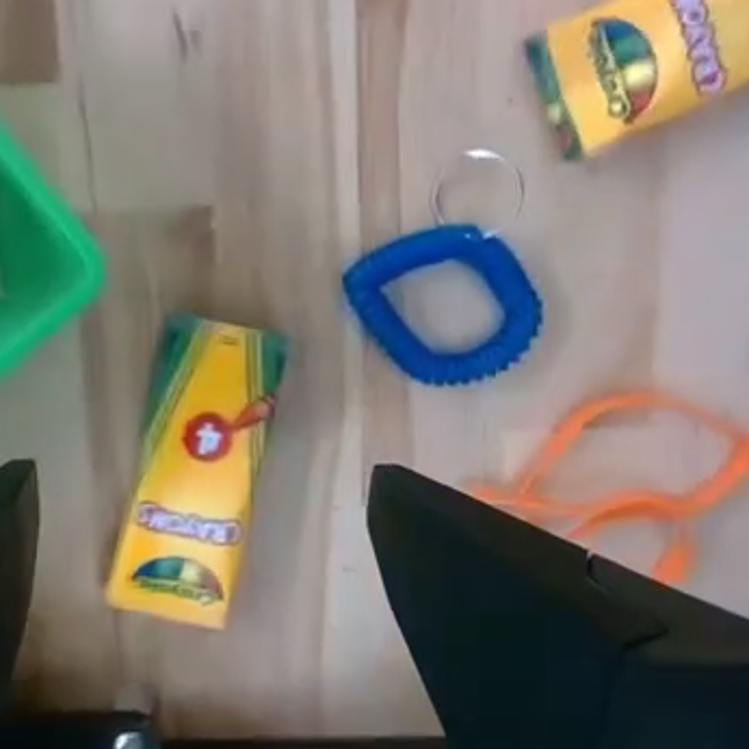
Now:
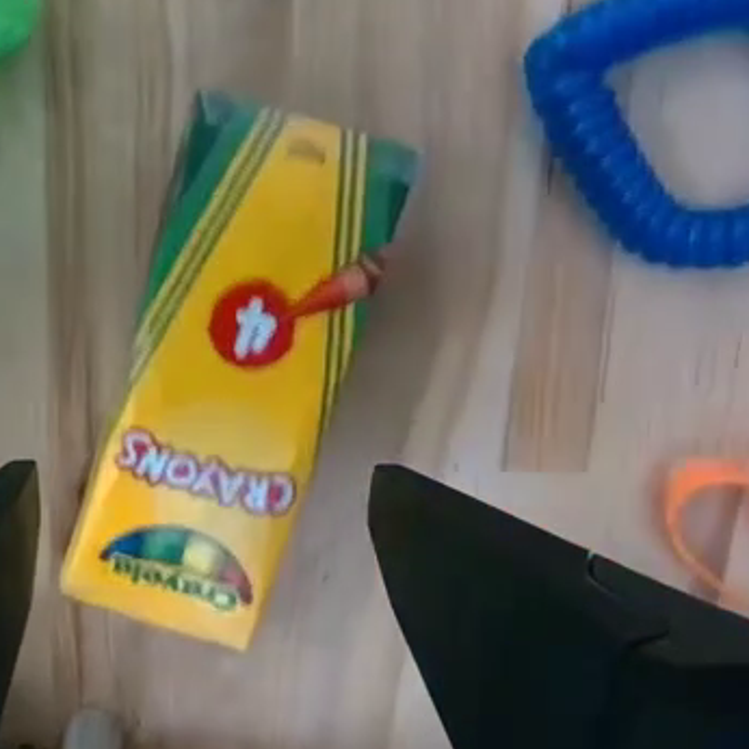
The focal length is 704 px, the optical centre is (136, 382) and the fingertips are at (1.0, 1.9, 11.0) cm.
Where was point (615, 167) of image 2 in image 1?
[395, 337]
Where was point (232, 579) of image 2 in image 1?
[210, 585]
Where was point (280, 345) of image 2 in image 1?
[224, 447]
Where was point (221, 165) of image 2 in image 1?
[182, 350]
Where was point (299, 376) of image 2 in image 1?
[237, 463]
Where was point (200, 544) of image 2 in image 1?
[189, 566]
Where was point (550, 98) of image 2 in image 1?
[357, 302]
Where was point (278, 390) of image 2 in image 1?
[225, 472]
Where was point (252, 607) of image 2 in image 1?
[223, 601]
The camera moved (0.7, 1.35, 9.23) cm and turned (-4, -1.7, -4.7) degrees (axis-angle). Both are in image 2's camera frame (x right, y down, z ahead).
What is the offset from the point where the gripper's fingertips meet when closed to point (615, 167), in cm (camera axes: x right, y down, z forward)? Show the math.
Same point in image 1: (395, 337)
Lens distortion: small
Without the rotation = (395, 337) rotated by (4, 1.7, 4.7) degrees = (426, 309)
Parallax in x = 426 - 615 = -189 px
Pixels from centre = 426 - 136 = 290 px
Depth = (focal length * move right - pixels from centre * move ahead) / parallax = (704 * 0.7 - 290 * 9.23) / (-189) = (492.8 - 2676.7) / (-189) = -2183.9 / (-189) = 11.6 cm
Right of the camera = (x - centre x) * depth / focal length = (615 - 136) * 11.6 / 704 = 7.9 cm
Down from the camera = (y - centre y) * depth / focal length = (167 - 382) * 11.6 / 704 = -3.5 cm
From the fingertips = (right, down, depth) - fingertips = (7.9, -3.5, 11.6) - (1.0, 1.9, 11.0) = (6.9, -5.4, 0.6) cm
Would the fingertips close on that exact spot? no
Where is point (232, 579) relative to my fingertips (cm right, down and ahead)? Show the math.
Same point in image 1: (210, 585)
Lens distortion: small
Without the rotation = (210, 585) rotated by (4, 1.7, 4.7) degrees = (215, 539)
Parallax in y = 539 - 579 = -40 px
Pixels from centre = 539 - 382 = 157 px
Depth = (focal length * move down - pixels from centre * move ahead) / parallax = (704 * 1.35 - 157 * 9.23) / (-40) = (950.4 - 1449.11) / (-40) = -498.71 / (-40) = 12.5 cm
Right of the camera = (x - centre x) * depth / focal length = (232 - 136) * 12.5 / 704 = 1.7 cm
Down from the camera = (y - centre y) * depth / focal length = (579 - 382) * 12.5 / 704 = 3.5 cm
From the fingertips = (right, down, depth) - fingertips = (1.7, 3.5, 12.5) - (1.0, 1.9, 11.0) = (0.7, 1.6, 1.5) cm
Would the fingertips close on that exact spot? no
